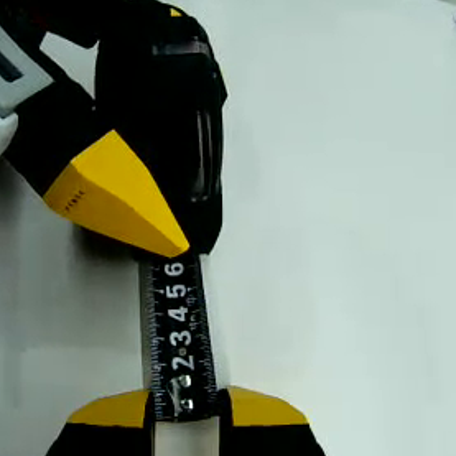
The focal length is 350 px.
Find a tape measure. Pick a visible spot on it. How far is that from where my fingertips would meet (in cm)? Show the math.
Where the fingertips would meet: at (198, 375), depth: about 12.5 cm
Tape measure: at (181, 379), depth: about 10.8 cm
Ahead = object depth - fingertip depth = 10.8 - 12.5 = -1.7 cm
Right of the fingertips: about -0.6 cm
Down from the fingertips: about -0.7 cm
Distance = sqrt(ahead^2 + right^2 + down^2) = sqrt((-1.7)^2 + (-0.6)^2 + (-0.7)^2) = 1.9 cm
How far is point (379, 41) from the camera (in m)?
0.271
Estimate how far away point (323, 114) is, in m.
0.207
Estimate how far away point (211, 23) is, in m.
0.278
